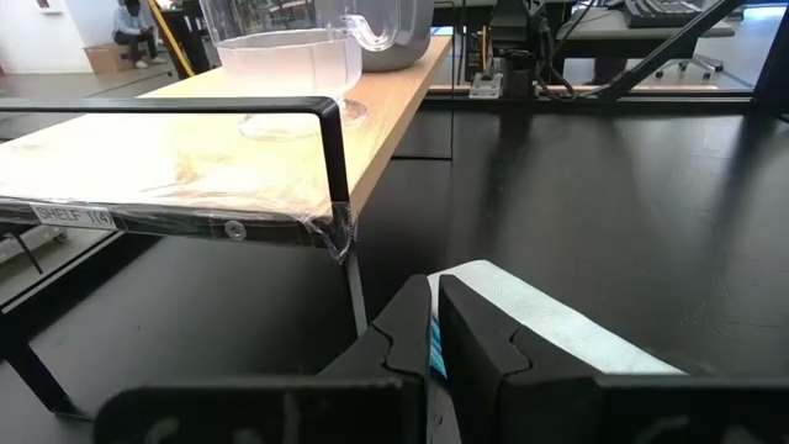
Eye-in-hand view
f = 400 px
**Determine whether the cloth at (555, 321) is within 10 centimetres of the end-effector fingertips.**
no

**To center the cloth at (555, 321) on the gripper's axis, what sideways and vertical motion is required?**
right by 9.2 centimetres, down by 9.1 centimetres

